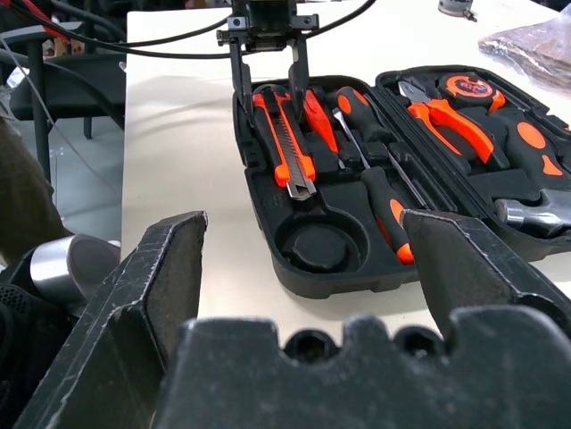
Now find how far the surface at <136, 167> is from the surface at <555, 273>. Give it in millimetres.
332 millimetres.
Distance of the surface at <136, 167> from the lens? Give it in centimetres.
31.3 centimetres.
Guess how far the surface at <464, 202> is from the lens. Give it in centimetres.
24.5 centimetres.
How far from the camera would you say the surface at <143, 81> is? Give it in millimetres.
423 millimetres.
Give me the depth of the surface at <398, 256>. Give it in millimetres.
225 millimetres.
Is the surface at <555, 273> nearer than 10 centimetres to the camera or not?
Nope.
